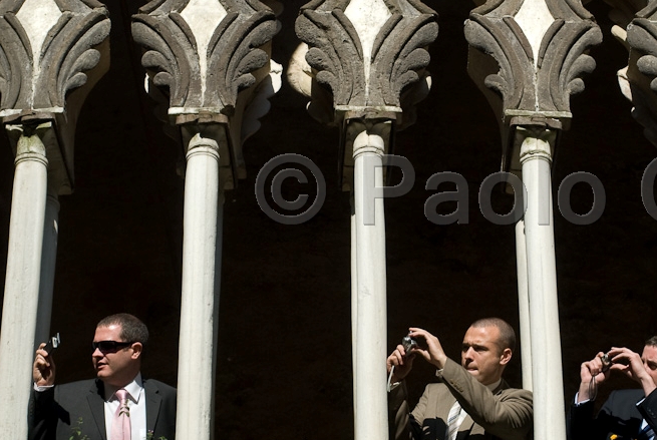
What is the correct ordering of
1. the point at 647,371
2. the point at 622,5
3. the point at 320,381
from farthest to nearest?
the point at 320,381, the point at 622,5, the point at 647,371

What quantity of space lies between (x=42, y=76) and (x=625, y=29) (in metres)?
3.44

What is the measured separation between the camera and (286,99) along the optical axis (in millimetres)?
14084

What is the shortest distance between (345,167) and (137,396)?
1.75 meters

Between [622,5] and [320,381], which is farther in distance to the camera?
[320,381]

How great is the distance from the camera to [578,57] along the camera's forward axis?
1067 centimetres

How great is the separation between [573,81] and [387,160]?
115 centimetres

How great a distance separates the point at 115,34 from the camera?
1392 cm

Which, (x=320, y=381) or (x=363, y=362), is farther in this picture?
(x=320, y=381)

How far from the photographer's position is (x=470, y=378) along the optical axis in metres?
9.61

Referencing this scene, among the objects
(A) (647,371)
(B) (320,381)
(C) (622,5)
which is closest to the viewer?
(A) (647,371)

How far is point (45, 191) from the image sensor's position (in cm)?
1037

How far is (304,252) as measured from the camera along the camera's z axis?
14.0 metres

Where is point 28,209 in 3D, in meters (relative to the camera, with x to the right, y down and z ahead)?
(-1.59, -0.05, 10.20)

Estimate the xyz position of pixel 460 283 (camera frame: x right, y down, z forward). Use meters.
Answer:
(0.97, 0.46, 13.94)

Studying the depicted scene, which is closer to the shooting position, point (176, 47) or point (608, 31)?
point (176, 47)

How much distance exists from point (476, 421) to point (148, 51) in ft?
9.29

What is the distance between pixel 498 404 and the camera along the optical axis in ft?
31.8

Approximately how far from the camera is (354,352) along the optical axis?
9902 mm

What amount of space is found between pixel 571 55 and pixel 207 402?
2870 mm

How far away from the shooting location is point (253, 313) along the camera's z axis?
13.7 metres

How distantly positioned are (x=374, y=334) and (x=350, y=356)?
379 centimetres

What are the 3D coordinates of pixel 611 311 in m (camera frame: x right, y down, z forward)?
(2.07, 0.67, 13.85)
